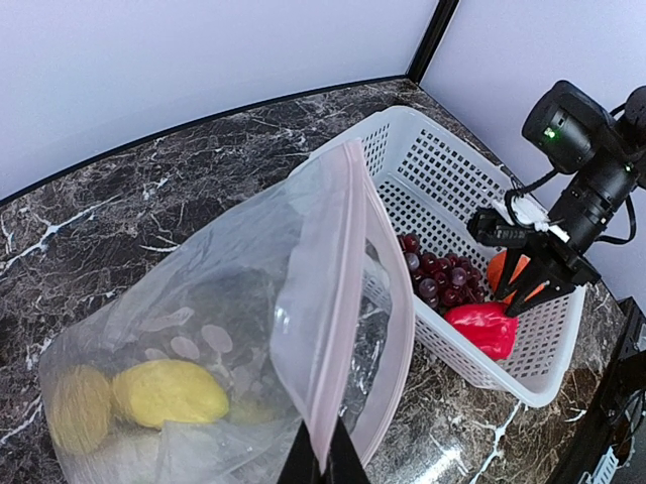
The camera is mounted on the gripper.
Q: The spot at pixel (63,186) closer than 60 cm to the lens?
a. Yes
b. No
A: a
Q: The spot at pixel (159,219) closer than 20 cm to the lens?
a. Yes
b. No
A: b
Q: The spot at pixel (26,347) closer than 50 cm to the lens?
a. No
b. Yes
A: b
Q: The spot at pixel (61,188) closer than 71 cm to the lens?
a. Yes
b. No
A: a
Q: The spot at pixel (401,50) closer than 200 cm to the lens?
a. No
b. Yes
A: b
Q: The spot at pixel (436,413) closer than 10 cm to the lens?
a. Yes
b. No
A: b
